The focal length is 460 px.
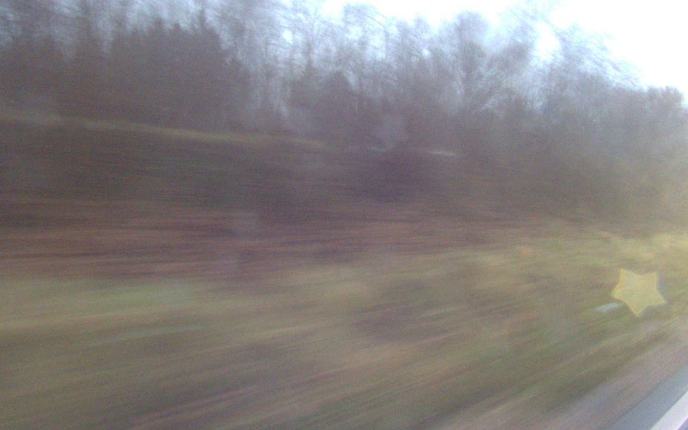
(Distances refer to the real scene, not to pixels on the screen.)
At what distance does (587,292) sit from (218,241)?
6.83m

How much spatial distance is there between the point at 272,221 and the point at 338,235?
1047 mm

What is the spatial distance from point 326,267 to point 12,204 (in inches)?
139

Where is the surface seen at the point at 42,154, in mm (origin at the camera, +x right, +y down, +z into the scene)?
(-3235, -624, 4776)

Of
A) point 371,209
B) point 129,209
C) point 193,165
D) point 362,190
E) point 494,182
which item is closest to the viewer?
point 129,209

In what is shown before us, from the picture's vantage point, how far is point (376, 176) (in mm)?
8696

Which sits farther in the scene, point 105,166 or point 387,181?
point 387,181

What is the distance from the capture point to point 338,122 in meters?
9.22

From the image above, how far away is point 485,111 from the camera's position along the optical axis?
11769 mm

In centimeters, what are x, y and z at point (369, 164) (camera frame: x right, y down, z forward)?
(53, -103, 959)

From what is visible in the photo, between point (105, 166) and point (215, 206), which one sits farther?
point (215, 206)

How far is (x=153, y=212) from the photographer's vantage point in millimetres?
5617

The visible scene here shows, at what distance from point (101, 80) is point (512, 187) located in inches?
401

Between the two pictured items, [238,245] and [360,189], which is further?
[360,189]

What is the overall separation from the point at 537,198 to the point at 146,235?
448 inches

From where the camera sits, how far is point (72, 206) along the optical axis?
4.93m

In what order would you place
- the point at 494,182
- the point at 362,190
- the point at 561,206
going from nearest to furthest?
the point at 362,190 < the point at 494,182 < the point at 561,206

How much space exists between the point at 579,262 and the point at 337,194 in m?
5.92

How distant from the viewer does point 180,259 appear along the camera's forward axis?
5.17m

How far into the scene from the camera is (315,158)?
8.37m

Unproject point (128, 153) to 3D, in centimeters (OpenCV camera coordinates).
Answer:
(-279, -77, 583)

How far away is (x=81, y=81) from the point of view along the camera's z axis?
4899 millimetres

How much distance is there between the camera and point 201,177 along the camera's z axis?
6.85m
